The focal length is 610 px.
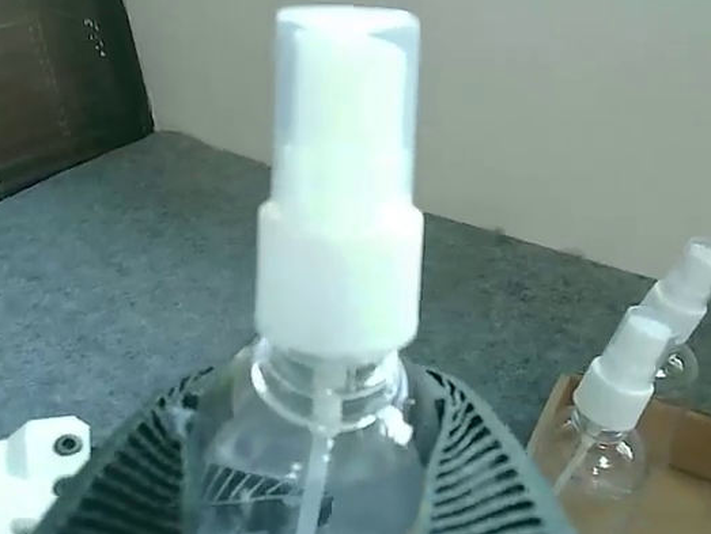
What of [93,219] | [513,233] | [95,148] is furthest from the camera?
[95,148]

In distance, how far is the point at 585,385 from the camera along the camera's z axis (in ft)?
0.724

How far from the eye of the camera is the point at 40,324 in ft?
1.476

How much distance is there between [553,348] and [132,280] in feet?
1.050

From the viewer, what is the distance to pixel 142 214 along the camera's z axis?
56.8cm

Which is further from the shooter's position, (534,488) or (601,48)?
(601,48)

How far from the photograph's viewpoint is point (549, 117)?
439 millimetres

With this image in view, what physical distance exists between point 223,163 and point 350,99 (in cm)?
59.2

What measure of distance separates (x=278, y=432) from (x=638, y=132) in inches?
15.35

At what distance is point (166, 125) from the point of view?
701 mm

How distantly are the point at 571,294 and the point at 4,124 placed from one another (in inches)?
22.11

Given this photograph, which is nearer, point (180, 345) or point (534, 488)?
point (534, 488)

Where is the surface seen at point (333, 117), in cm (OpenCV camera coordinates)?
(-0.3, -1.9, 7.6)

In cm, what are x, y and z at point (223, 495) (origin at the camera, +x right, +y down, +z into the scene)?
(-2.0, 3.5, 9.6)

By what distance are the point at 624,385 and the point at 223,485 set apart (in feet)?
0.536

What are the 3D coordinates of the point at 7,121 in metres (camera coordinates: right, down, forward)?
(-0.351, -0.147, 0.615)

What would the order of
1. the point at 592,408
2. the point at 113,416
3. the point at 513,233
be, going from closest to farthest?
the point at 592,408
the point at 113,416
the point at 513,233

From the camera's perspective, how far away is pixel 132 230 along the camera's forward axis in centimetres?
54.7

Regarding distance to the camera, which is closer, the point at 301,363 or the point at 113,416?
the point at 301,363

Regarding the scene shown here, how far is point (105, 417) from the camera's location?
0.374 m

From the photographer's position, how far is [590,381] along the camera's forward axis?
0.219m

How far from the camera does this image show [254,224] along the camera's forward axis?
0.542 meters

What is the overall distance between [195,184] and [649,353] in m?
0.490
